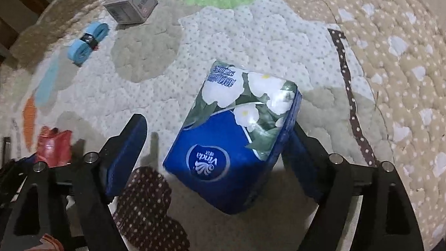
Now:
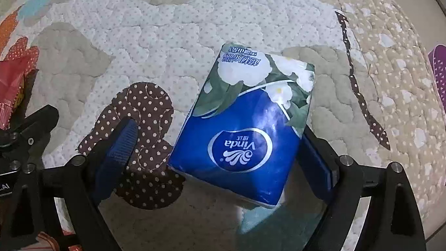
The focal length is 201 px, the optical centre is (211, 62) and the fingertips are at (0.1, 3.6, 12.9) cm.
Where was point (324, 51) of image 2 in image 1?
[316, 96]
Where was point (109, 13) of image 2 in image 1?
[102, 97]
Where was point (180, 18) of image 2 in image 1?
[159, 95]
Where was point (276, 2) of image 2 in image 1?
[253, 44]
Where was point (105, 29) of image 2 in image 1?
[103, 115]
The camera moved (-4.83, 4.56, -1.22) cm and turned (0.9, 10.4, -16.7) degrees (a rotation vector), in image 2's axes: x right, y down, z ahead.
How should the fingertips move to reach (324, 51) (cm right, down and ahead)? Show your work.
Same point in image 1: (316, 96)
Lens distortion: too large to triangulate
Depth by eye ~ 13.1 cm
Right of the camera ~ 8.4 cm
Down from the camera ~ -0.8 cm
From the fingertips = (right, down, depth) - fingertips = (8.4, -0.8, 13.1) - (0.1, 3.6, 12.9) = (8.3, -4.4, 0.2) cm
If I closed now, would that point be between the fingertips? no
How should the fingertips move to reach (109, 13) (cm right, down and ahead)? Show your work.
Same point in image 1: (102, 97)
Lens distortion: too large to triangulate
Depth by eye ~ 16.3 cm
Right of the camera ~ -9.3 cm
Down from the camera ~ -4.5 cm
From the fingertips = (right, down, depth) - fingertips = (-9.3, -4.5, 16.3) - (0.1, 3.6, 12.9) = (-9.4, -8.1, 3.4) cm
If I closed now, would that point be between the fingertips? no
